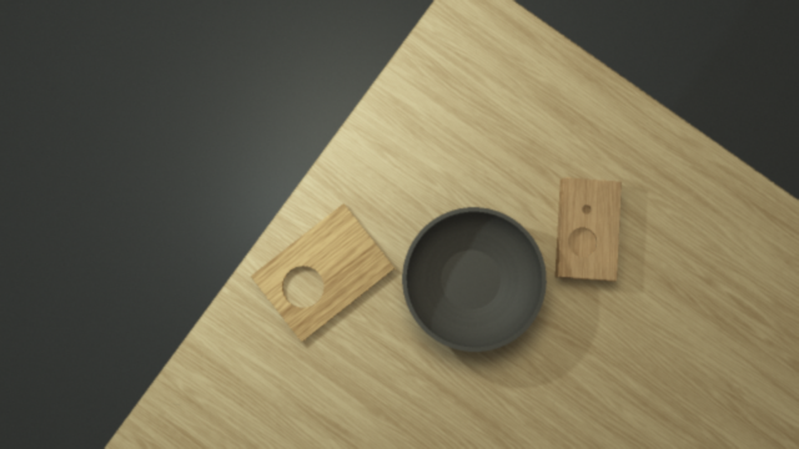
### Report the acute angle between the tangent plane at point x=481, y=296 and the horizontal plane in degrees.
0°

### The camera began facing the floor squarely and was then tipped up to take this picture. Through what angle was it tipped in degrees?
5°

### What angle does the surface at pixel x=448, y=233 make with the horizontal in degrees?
38°

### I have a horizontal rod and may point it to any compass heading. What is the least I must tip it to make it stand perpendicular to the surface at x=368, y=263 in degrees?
90°

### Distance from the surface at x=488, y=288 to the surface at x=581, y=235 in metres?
0.12 m

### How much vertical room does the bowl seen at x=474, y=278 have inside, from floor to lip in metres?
0.04 m

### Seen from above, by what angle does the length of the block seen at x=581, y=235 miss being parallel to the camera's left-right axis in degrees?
86°

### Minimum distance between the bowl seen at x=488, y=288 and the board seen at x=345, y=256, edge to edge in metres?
0.02 m

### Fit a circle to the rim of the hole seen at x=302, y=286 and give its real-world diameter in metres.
0.05 m

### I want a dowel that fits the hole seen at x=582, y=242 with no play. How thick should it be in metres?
0.03 m

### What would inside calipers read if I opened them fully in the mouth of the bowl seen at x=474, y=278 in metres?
0.15 m

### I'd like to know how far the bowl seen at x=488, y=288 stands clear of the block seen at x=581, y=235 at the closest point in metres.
0.02 m

